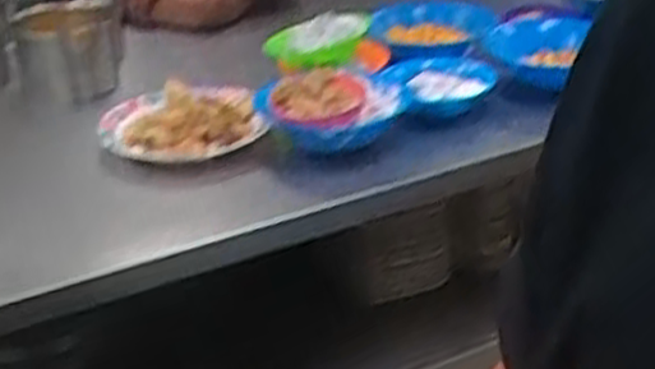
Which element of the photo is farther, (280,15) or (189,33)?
(280,15)

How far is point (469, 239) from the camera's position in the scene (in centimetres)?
152.8

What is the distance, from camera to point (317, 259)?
55.61 inches

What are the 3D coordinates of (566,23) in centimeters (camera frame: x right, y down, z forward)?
(37.7, -25.4, 150.3)

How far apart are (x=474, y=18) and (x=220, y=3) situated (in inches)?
21.51

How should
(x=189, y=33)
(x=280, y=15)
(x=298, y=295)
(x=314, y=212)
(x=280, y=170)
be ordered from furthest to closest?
(x=280, y=15)
(x=189, y=33)
(x=298, y=295)
(x=280, y=170)
(x=314, y=212)

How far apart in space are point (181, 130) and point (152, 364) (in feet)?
1.11

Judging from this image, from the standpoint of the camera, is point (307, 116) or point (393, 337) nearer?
point (307, 116)

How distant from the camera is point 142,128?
131.1 cm

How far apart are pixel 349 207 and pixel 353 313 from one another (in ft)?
1.13

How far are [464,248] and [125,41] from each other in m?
0.63

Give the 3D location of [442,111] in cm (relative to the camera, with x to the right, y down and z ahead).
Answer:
(15.9, -10.1, 131.6)

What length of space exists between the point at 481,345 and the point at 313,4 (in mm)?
972

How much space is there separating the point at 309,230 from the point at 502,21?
58.0cm

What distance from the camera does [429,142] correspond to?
127.8 cm

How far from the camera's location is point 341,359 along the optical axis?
4.609 ft

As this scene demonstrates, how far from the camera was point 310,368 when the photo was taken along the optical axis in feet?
4.58

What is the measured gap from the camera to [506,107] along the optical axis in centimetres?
136.2

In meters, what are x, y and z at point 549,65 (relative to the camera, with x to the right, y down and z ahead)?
(0.339, -0.181, 1.452)

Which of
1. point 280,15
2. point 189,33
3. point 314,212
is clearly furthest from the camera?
point 280,15

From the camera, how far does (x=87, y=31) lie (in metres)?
1.43

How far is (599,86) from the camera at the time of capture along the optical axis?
0.30 metres

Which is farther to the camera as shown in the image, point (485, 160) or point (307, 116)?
point (485, 160)
